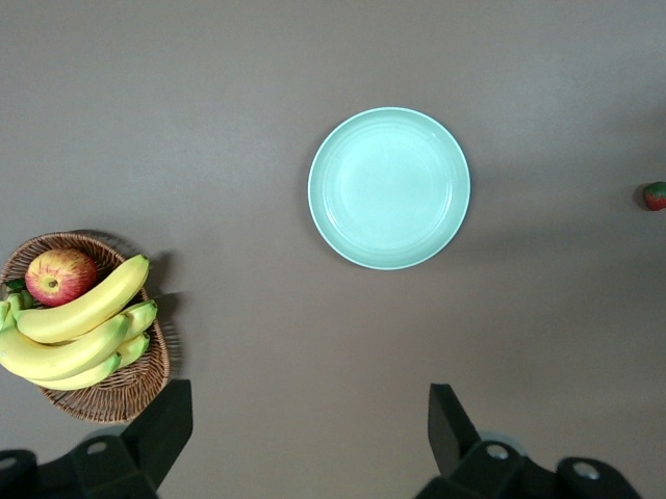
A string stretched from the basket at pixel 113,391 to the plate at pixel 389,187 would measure 49 cm.
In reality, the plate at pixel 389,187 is 20 cm wide.
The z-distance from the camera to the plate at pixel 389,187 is 51 cm.
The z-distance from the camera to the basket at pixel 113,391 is 58 cm.
